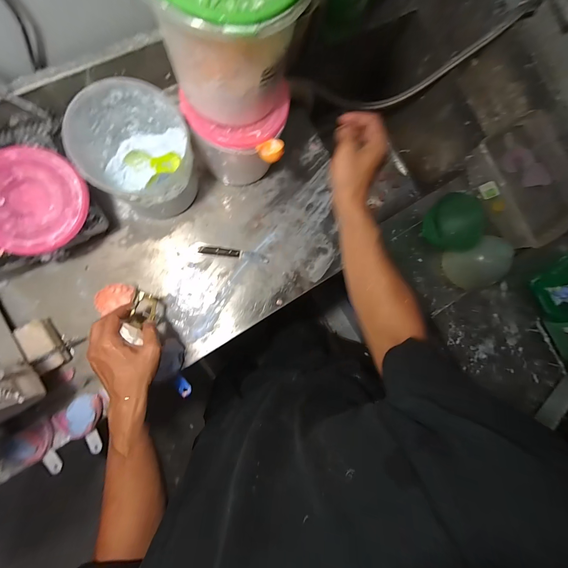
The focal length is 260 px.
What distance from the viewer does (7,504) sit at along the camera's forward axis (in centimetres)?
114.2

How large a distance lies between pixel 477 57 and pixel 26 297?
3.628ft

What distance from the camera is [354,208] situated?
37.4 cm

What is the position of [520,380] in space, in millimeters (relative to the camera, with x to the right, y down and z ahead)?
(543, 221, 605)

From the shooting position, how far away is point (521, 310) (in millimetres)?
615

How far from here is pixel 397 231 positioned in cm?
59.6

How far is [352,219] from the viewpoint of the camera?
37.9 cm

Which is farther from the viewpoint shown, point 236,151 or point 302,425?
point 236,151

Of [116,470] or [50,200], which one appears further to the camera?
[50,200]

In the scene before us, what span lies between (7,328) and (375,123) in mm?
650

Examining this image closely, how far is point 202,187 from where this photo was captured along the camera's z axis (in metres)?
0.526

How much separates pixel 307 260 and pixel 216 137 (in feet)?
0.936

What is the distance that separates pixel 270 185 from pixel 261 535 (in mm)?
535

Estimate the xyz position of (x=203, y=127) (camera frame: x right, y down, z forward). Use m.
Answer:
(-0.116, -0.225, 0.379)

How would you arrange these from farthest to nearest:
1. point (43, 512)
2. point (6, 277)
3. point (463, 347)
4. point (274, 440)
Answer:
point (43, 512) > point (463, 347) > point (6, 277) > point (274, 440)

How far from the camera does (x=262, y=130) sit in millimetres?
390

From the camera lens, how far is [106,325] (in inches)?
14.89

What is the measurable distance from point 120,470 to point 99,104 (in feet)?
1.667

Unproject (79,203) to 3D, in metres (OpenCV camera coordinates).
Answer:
(-0.307, -0.121, 0.396)

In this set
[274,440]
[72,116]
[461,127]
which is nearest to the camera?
[274,440]

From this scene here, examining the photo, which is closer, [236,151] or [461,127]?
[236,151]

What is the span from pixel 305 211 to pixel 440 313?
1.229ft

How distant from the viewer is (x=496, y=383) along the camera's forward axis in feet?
1.953
